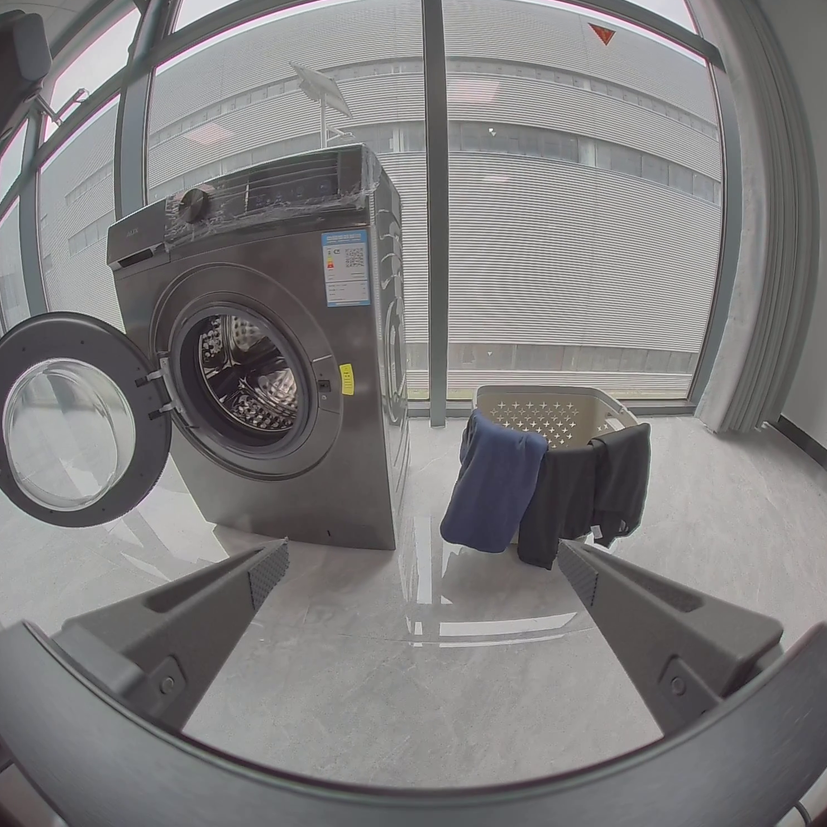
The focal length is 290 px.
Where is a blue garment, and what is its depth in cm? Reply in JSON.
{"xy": [498, 459], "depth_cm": 53.6}
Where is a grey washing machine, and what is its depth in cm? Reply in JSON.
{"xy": [260, 283], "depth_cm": 41.1}
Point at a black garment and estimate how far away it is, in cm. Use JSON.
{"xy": [591, 486], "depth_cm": 54.5}
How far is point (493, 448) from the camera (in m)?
0.538
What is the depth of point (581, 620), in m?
0.483
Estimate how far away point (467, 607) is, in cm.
55.0
